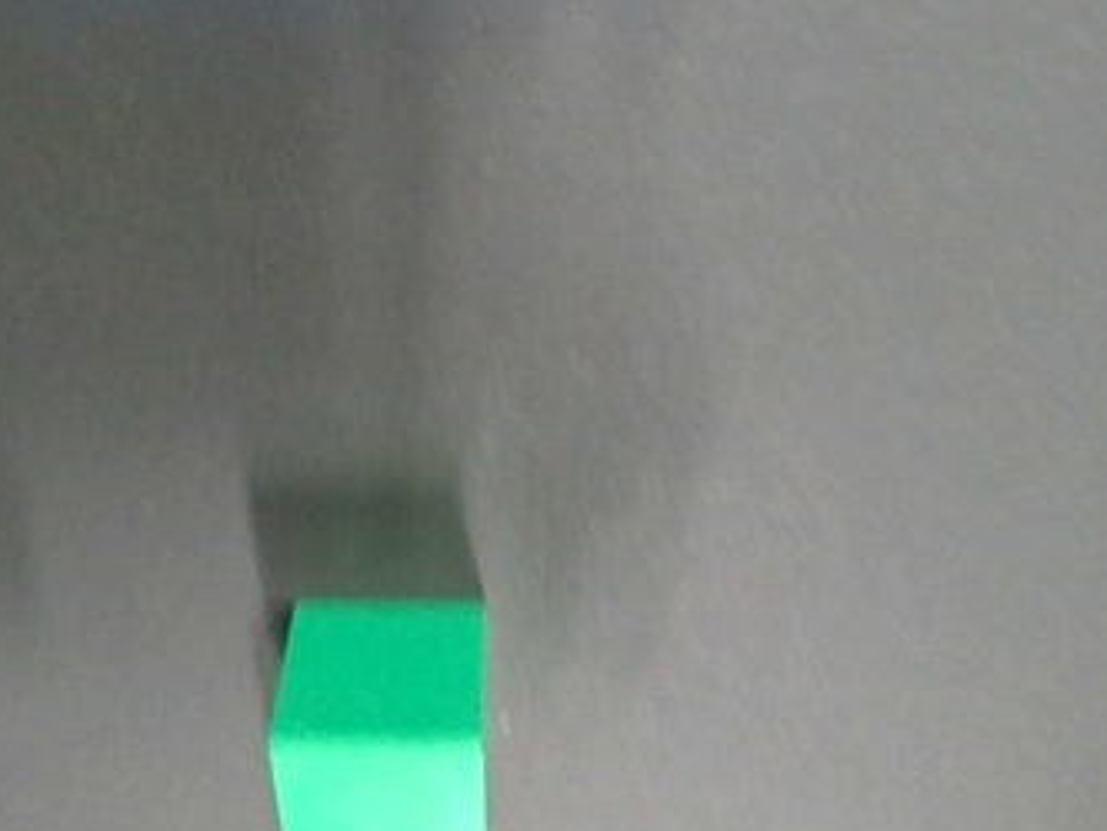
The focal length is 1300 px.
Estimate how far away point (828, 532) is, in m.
0.217
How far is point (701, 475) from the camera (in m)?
0.212
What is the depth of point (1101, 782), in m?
0.253
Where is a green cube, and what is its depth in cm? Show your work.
Pixel: (381, 699)
Edges: (271, 742), (485, 742)
Apparent size = 485 - 271 = 214 px
Physical size ≈ 3.4 cm
Depth = focal length * physical size / apparent size = 1300 * 3.4 / 214 = 20.7 cm
